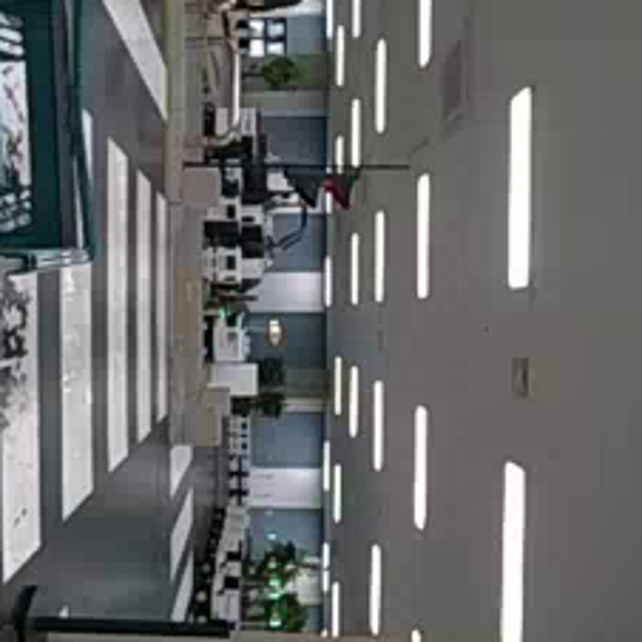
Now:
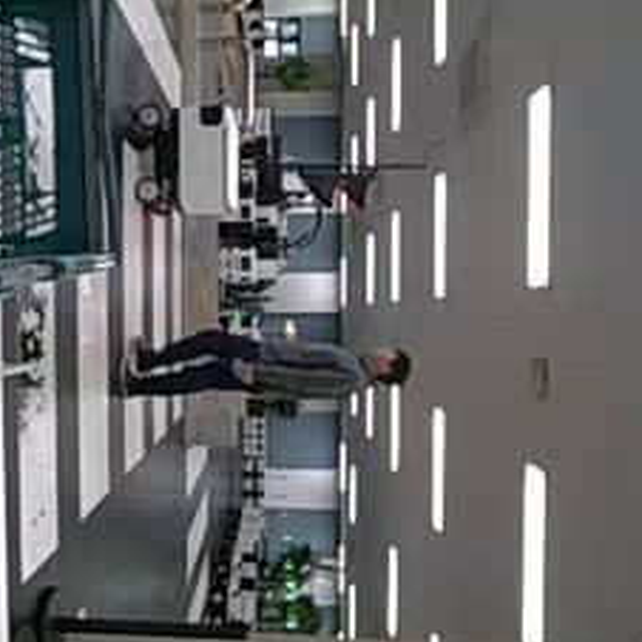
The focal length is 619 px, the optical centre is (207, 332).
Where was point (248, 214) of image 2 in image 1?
[233, 213]
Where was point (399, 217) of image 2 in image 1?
[383, 217]
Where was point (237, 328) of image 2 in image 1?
[221, 327]
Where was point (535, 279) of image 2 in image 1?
[515, 279]
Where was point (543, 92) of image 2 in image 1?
[524, 94]
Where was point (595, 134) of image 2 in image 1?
[574, 137]
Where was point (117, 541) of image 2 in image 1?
[101, 540]
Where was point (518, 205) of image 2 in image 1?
[500, 206]
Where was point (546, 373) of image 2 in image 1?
[526, 372]
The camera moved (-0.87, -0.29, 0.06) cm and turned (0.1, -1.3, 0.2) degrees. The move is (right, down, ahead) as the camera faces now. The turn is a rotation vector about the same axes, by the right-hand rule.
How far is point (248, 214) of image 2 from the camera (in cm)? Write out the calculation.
Same point in image 1: (233, 213)
Lens distortion: small
Without the rotation = (233, 213) rotated by (-0.1, 1.3, -0.2) degrees = (247, 214)
Disparity in x = 247 - 248 = -1 px, too small to triangulate
Estimated depth ~ 929.2 cm
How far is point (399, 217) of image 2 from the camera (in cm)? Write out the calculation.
Same point in image 1: (383, 217)
Lens distortion: small
Without the rotation = (383, 217) rotated by (-0.1, 1.3, -0.2) degrees = (398, 217)
Disparity in x = 398 - 399 = -1 px, too small to triangulate
Estimated depth ~ 834.5 cm
